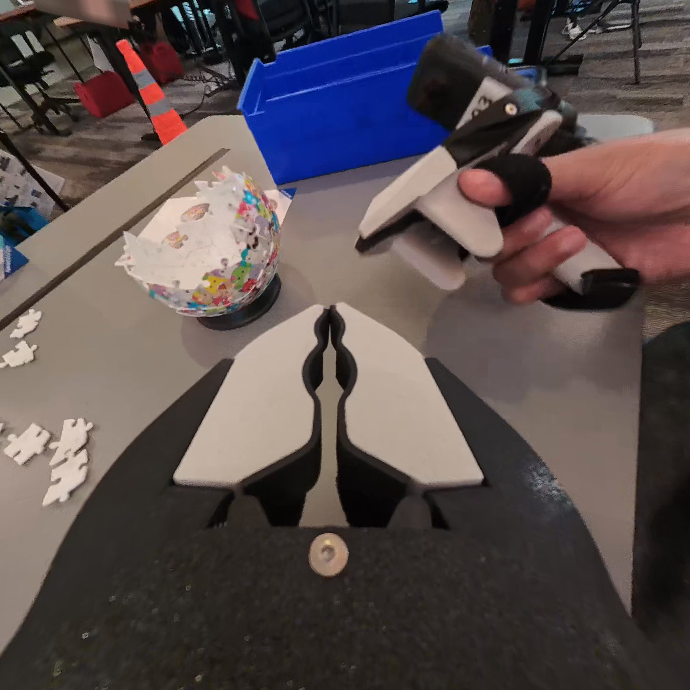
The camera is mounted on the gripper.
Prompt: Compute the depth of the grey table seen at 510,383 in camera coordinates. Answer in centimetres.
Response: 22.8cm.

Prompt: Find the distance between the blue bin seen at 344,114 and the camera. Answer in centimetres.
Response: 36.8cm.

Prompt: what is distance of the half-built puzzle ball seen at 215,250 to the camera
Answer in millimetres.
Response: 226mm.

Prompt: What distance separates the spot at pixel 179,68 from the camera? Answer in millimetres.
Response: 3500mm.

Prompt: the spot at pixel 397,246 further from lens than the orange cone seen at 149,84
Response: No.

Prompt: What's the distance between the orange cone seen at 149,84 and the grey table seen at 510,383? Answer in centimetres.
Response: 205.3cm.

